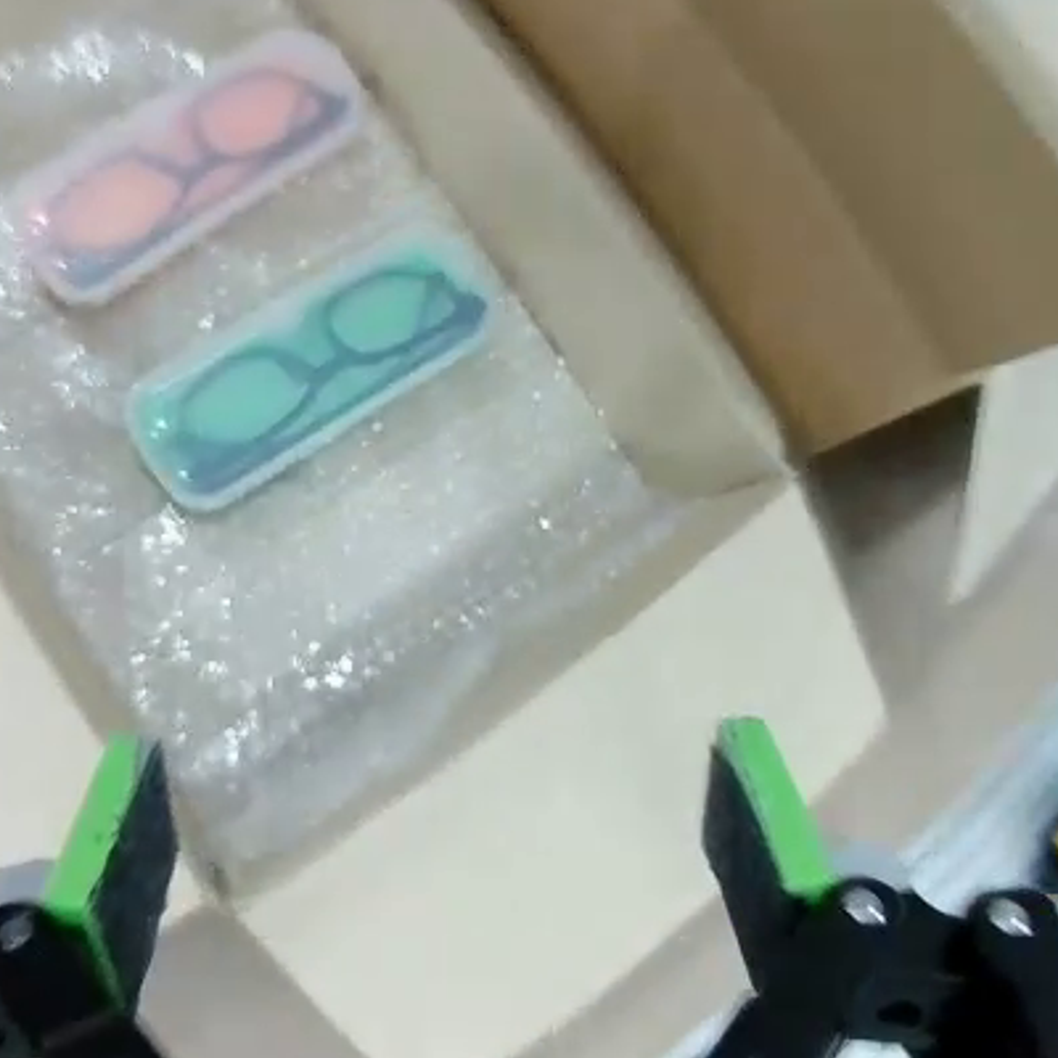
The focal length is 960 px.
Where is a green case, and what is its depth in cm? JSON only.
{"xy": [313, 366], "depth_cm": 39.0}
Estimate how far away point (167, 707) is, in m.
0.378
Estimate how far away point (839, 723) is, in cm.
34.1
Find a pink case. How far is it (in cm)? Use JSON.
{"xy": [194, 160], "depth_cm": 41.4}
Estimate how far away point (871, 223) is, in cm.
35.1
